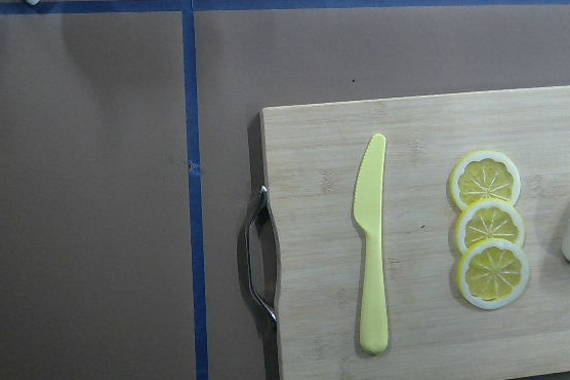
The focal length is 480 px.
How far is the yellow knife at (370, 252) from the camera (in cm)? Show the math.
Actual size ≈ 16.6 cm
Edge pixels: (369, 143), (371, 353)
Apparent size = √((371 − 369)² + (353 − 143)²) = 210 px
Distance = focal length × actual size ÷ apparent size = 480 × 16.6 ÷ 210 = 37.9 cm
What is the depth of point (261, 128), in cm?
38.3
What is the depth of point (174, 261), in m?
0.380
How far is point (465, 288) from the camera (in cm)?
38.6
